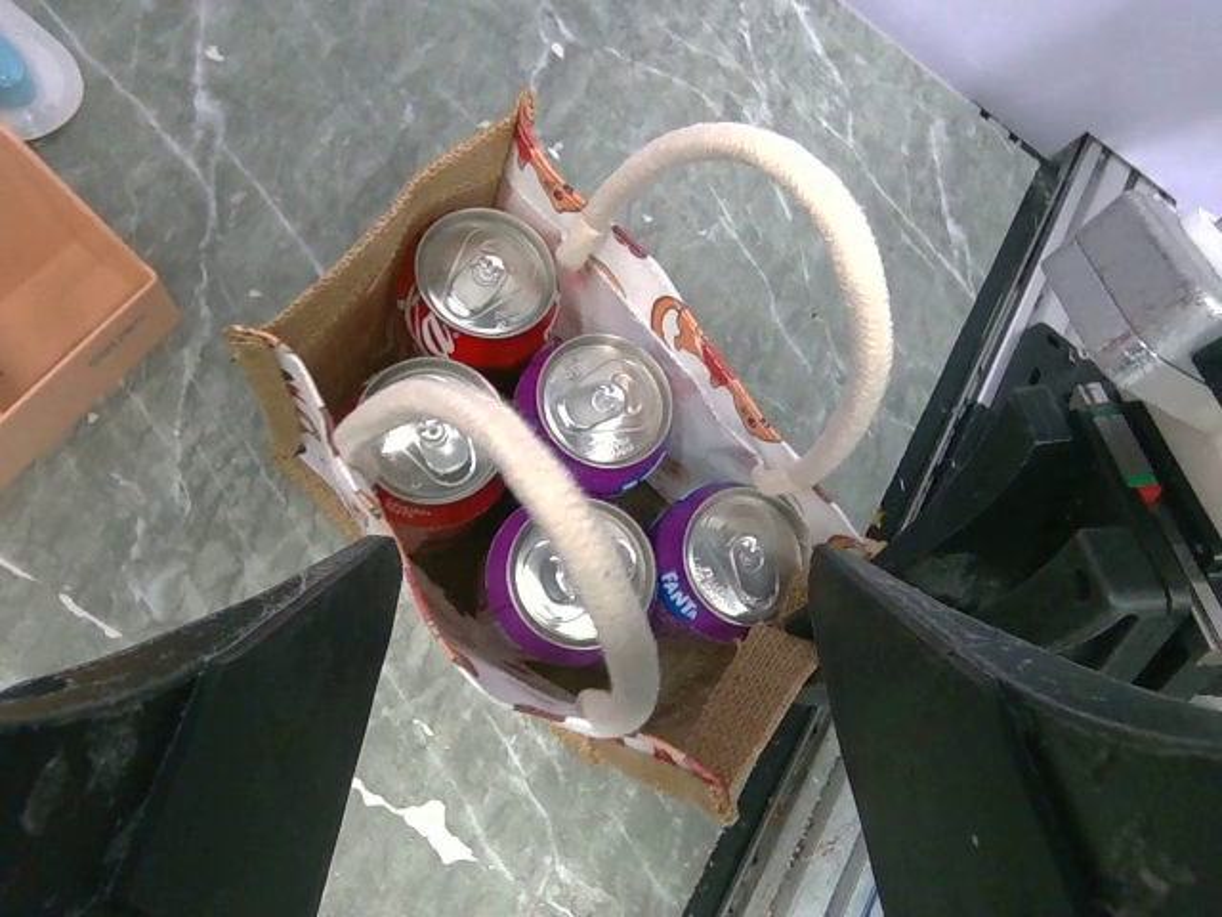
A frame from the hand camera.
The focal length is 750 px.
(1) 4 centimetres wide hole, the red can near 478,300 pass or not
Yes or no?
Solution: no
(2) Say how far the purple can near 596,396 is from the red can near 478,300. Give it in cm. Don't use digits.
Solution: six centimetres
